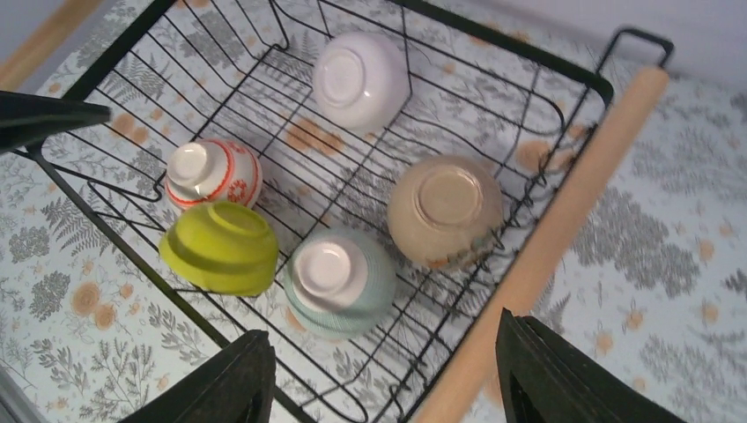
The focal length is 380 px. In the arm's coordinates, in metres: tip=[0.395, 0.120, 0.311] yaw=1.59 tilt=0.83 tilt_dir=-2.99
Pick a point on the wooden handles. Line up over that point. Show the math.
Wooden handles: pixel (564, 203)
Where the gripper would land: (431, 359)
Gap right in the picture ~ 0.081 m
Gap up in the picture ~ 0.074 m
Picture right, in the arm's axes = (cos(yaw), sin(yaw)) = (cos(1.59), sin(1.59)) = (-0.019, 1.000)
Picture up, in the arm's axes = (-sin(yaw), cos(yaw)) = (-1.000, -0.019)
Move = gap right * picture right + gap up * picture up = 0.081 * (-0.019, 1.000) + 0.074 * (-1.000, -0.019) = (-0.076, 0.080) m
Target = tip + move = (0.395, 0.120) + (-0.076, 0.080) = (0.319, 0.200) m
Distance to move = sqrt((-0.076)**2 + 0.080**2) = 0.110 m
Lined up before moving (within 0.02 m)? 0.110 >= 0.02, so no
